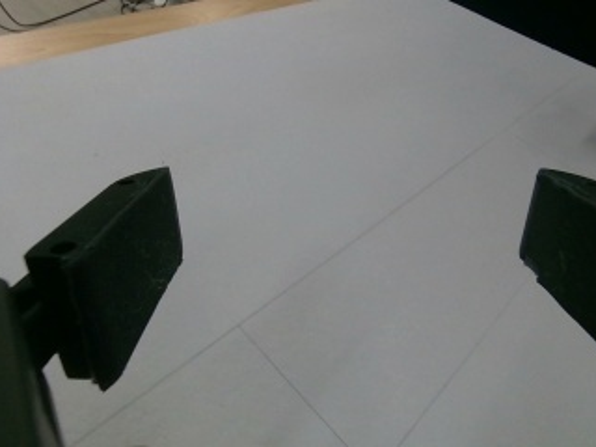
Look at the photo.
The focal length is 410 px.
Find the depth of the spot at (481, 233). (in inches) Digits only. 10.6
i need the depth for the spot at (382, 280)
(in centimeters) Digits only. 23.5
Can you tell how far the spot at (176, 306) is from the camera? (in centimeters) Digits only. 21.3
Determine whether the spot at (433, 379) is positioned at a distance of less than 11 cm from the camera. Nope.
